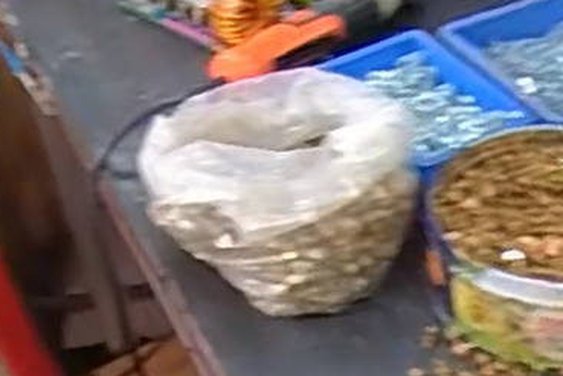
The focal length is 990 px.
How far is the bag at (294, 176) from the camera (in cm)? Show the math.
Opposite edges: (140, 181), (418, 181)
Actual size ~ 17.4 cm
Size in the image = 418 - 140 = 278 px
Distance from the camera = focal length * actual size / size in the image = 990 * 17.4 / 278 = 62.0 cm
